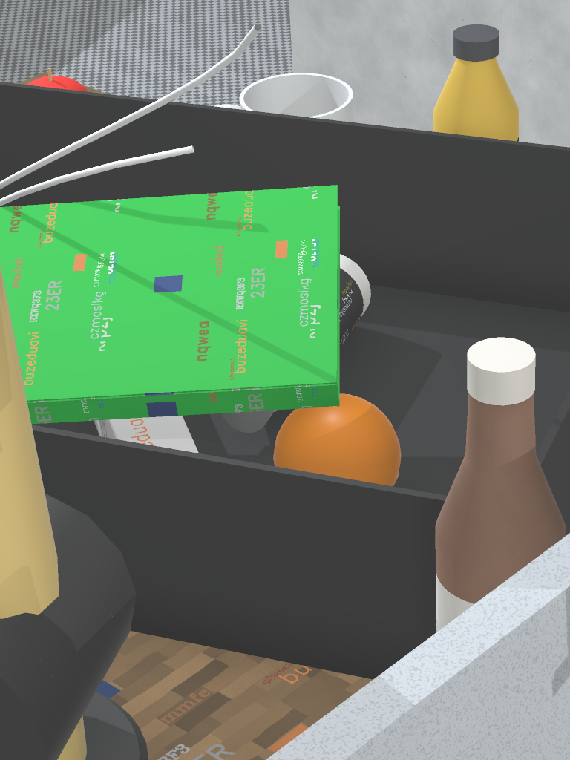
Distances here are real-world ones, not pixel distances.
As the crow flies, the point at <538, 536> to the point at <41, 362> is 0.37 m.
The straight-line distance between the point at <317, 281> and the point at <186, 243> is 0.09 m.
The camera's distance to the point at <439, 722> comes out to 0.78 m.
